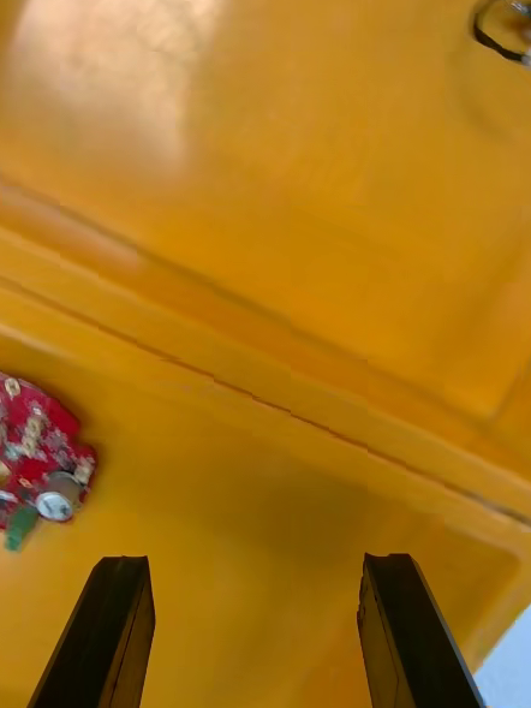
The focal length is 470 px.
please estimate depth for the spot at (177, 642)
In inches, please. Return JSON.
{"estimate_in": 10.9}
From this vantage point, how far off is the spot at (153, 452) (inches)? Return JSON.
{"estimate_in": 9.3}
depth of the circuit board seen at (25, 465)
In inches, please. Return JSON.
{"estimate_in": 8.7}
